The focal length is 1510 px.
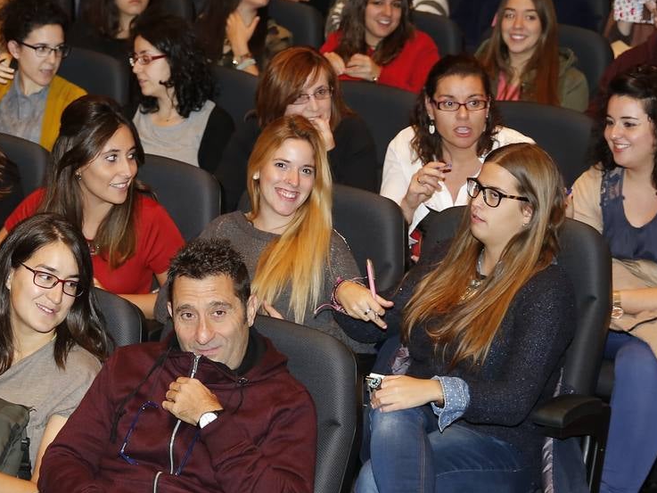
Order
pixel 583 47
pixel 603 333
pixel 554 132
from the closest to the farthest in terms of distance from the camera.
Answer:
pixel 603 333 < pixel 554 132 < pixel 583 47

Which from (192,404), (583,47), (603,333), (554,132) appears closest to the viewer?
(192,404)

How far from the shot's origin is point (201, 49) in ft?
14.5

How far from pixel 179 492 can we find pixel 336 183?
1350mm

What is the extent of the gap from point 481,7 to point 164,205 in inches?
94.0

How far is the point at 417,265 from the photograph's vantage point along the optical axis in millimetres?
3214

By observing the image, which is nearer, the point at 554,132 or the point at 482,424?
the point at 482,424

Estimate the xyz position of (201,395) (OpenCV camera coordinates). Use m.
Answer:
(-0.22, 0.26, 2.61)

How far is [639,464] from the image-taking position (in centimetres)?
332

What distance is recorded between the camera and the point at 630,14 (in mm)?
5147

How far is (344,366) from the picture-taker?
269cm

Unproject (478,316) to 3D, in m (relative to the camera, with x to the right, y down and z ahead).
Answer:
(0.29, 0.14, 2.99)

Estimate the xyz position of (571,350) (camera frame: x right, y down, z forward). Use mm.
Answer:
(487, 209, 3070)

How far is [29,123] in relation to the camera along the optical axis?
441 centimetres

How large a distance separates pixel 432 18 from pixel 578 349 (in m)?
2.25

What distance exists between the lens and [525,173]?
3.02 m

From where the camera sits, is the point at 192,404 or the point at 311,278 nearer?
the point at 192,404

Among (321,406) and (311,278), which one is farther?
(311,278)

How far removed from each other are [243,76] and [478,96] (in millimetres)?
1001

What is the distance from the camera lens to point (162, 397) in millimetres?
2715

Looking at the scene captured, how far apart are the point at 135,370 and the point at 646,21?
2.93m

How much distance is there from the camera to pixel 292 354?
9.02ft

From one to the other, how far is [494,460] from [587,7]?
300 centimetres
